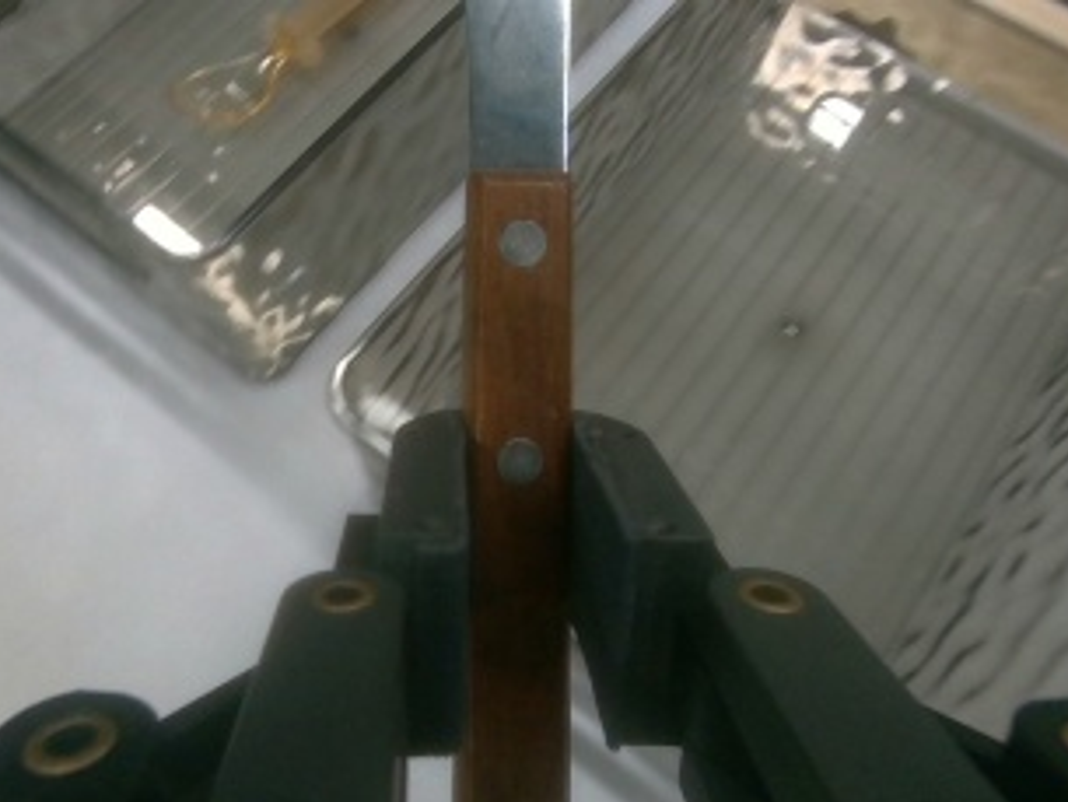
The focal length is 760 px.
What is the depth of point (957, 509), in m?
0.23
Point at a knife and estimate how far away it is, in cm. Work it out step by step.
Pixel: (516, 330)
Endpoints: (467, 419), (568, 420)
Span in the image = √((568 - 467)² + (420 - 419)²) = 101 px
Physical span ≈ 1.1 cm
Distance = focal length × physical span / span in the image = 760 × 1.1 / 101 = 8.3 cm
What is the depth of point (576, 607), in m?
0.08
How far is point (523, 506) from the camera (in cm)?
8.6
